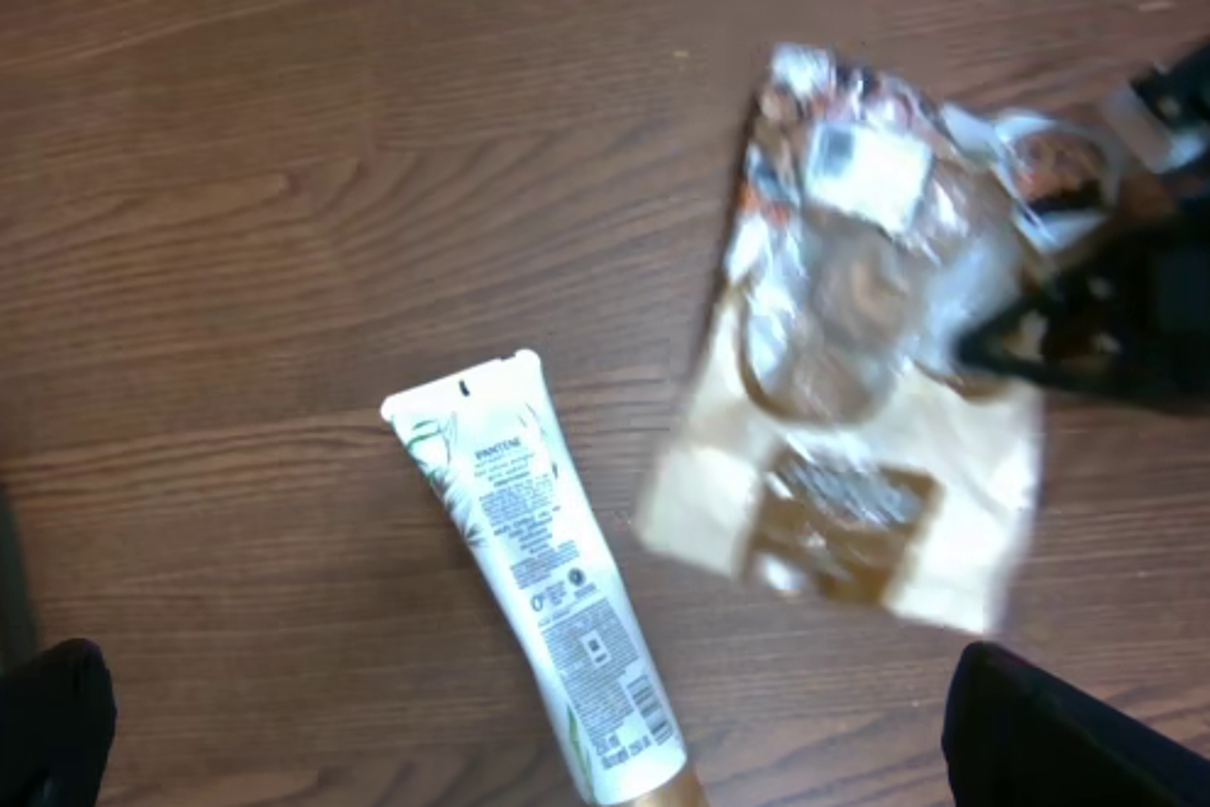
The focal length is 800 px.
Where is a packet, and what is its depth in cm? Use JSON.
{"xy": [842, 485], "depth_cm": 35.7}
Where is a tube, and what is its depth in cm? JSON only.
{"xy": [473, 424], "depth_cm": 34.6}
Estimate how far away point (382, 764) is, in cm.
36.4
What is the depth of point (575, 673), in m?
0.314
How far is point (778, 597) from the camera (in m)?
0.356
